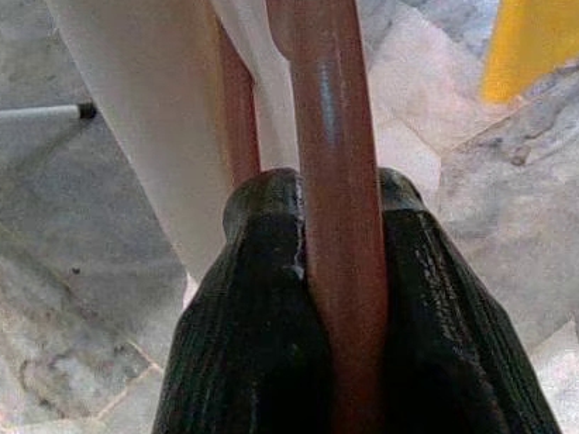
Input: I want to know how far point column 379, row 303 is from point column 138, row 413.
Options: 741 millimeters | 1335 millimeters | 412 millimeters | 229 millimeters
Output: 741 millimeters
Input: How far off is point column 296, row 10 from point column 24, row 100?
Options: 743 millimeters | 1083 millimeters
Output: 1083 millimeters
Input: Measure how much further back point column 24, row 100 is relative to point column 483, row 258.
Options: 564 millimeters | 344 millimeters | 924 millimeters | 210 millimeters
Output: 210 millimeters
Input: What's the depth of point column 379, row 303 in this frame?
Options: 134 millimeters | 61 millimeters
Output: 61 millimeters
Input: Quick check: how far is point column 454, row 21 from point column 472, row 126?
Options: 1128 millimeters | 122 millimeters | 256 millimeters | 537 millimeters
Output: 256 millimeters
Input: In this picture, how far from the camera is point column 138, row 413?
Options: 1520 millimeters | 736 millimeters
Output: 736 millimeters
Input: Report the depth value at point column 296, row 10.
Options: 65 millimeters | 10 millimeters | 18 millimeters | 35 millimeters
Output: 65 millimeters
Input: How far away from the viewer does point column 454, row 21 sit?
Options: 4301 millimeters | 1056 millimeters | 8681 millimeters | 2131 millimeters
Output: 1056 millimeters
